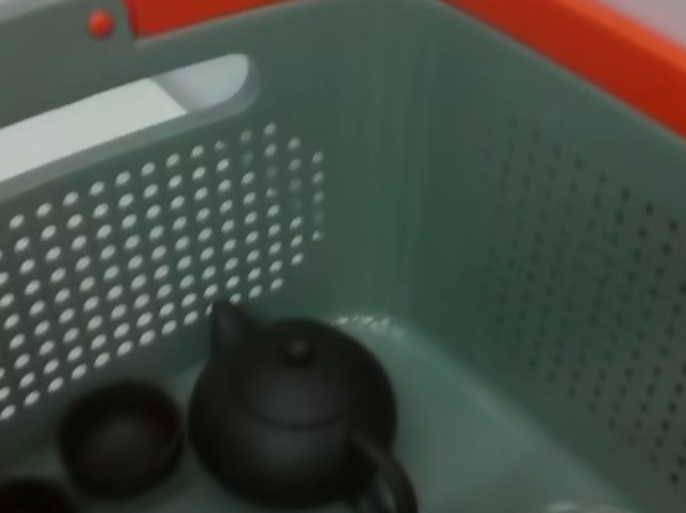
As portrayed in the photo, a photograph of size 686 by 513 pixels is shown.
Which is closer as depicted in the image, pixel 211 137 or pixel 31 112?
pixel 31 112

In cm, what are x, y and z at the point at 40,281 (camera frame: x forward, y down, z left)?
(40.9, 0.9, 11.2)

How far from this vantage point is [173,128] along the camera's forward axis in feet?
1.360

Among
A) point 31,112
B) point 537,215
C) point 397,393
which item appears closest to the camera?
point 31,112

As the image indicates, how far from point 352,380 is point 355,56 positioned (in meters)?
0.129

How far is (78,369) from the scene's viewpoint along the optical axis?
450 millimetres

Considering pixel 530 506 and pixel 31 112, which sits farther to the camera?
pixel 530 506

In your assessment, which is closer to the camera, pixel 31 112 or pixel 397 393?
pixel 31 112

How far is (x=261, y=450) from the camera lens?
0.420m

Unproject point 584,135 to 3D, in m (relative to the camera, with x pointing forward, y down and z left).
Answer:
(0.381, -0.043, -0.085)

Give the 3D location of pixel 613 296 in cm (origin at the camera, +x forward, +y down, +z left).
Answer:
(40.3, 1.5, -10.0)

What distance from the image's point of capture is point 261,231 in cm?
46.8

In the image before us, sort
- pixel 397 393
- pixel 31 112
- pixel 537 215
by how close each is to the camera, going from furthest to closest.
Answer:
pixel 397 393, pixel 537 215, pixel 31 112

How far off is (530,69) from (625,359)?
116 millimetres

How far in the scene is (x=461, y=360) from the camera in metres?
0.503

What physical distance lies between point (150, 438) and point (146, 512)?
28 mm

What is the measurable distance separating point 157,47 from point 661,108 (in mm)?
172

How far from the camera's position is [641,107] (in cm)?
35.8

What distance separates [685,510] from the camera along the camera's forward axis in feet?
1.380

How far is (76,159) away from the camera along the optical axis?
399 mm

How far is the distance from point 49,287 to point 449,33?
180mm

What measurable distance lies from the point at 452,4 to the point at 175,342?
18.5 cm

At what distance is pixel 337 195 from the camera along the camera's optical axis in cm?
47.8
